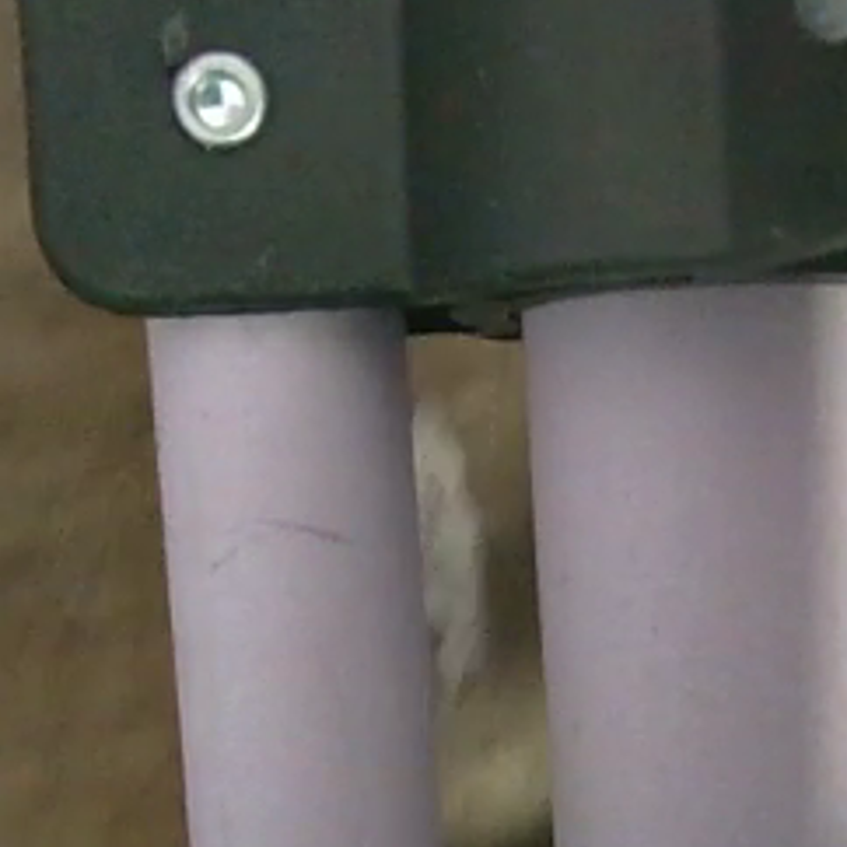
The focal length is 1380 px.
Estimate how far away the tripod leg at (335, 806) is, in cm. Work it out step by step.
True size ≈ 1.3 cm
Edges: (190, 818), (434, 799)
Size in pixels = √((434 − 190)² + (818 − 799)²) = 245 px
Depth = focal length × true size / size in pixels = 1380 × 1.3 / 245 = 7.3 cm
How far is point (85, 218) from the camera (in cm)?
6.3
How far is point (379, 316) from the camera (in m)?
0.068
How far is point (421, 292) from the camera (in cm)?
6.1
